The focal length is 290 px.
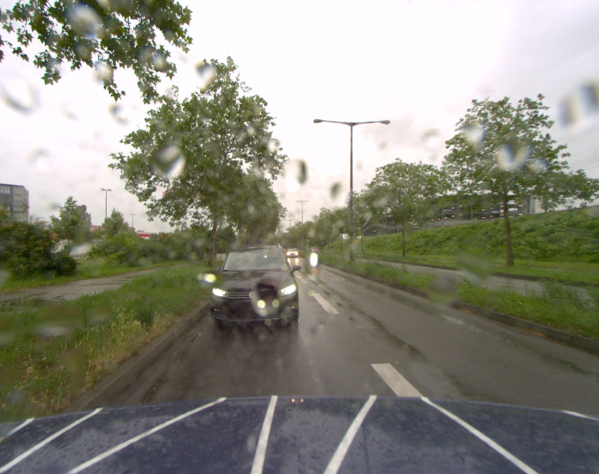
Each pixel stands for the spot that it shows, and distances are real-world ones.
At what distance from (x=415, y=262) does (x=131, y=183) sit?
76.4ft

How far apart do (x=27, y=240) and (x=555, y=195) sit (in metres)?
28.9

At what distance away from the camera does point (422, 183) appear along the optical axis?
1363 inches

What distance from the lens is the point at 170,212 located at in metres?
15.9

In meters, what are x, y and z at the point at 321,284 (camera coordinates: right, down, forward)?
(0.88, 2.07, 12.66)

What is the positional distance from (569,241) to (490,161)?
18.2 m

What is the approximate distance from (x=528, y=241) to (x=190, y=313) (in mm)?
37820

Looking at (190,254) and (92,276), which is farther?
(190,254)

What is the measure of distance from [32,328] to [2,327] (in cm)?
54

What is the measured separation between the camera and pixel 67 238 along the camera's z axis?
25.4 m

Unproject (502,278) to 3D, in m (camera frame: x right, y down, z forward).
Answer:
(10.59, 2.25, 16.31)

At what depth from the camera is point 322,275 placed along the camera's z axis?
55.1 ft

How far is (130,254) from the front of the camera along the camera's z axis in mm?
20749

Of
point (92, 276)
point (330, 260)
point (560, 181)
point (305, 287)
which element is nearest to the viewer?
point (305, 287)

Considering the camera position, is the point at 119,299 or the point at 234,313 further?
the point at 119,299

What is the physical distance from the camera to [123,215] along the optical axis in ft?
111

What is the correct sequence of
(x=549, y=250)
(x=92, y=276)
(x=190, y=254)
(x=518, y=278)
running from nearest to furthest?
(x=92, y=276)
(x=518, y=278)
(x=549, y=250)
(x=190, y=254)

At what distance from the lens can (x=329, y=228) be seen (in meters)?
75.3

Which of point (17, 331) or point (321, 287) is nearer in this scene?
point (17, 331)

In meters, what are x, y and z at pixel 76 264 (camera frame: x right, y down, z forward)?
(-12.07, 1.50, 14.72)

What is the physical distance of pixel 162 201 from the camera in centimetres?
1560

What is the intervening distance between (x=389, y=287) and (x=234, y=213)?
23.3 metres

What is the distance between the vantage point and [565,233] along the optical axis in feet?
103
